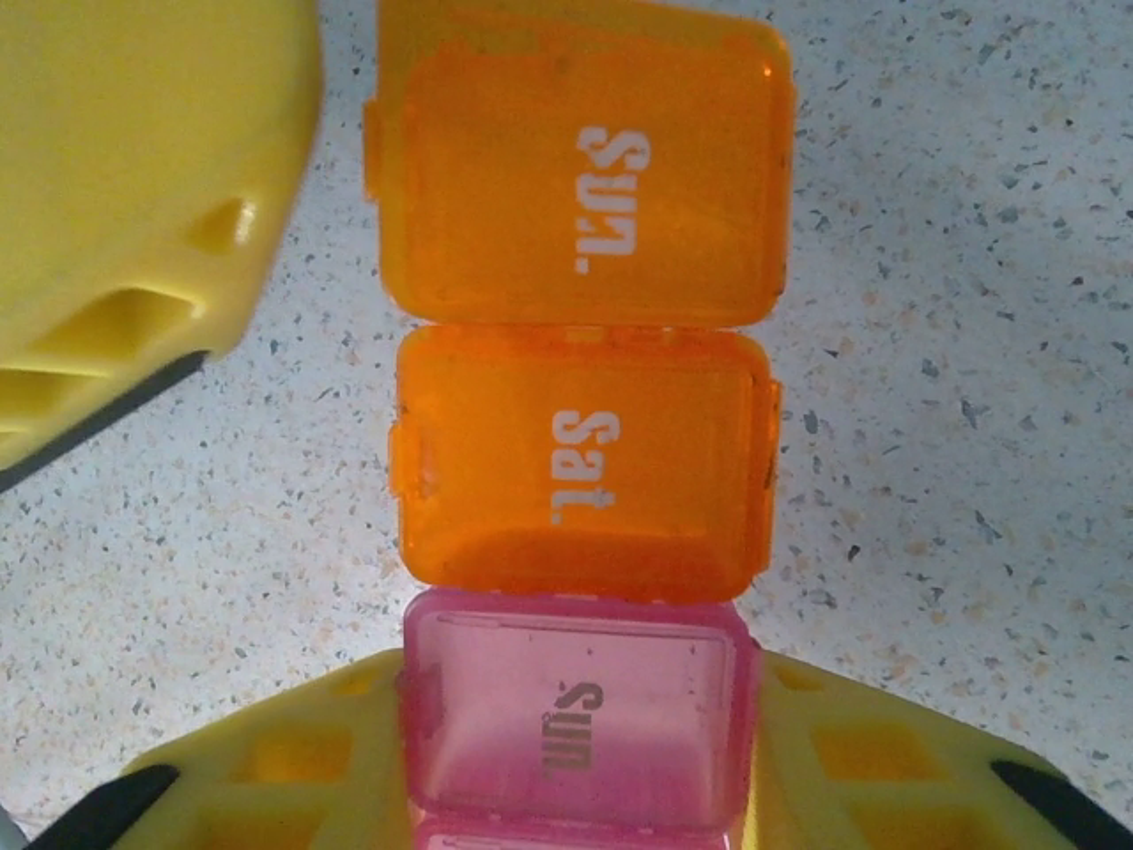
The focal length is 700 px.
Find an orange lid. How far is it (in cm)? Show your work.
Location: (579, 160)
Edges: (367, 162), (788, 162)
Size in the image = 788 - 367 = 421 px
Real size ≈ 4.2 cm
Distance from the camera = focal length × real size / size in the image = 700 × 4.2 / 421 = 7.0 cm
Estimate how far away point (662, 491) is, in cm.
7.1
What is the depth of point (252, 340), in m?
0.21
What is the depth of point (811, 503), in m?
0.15
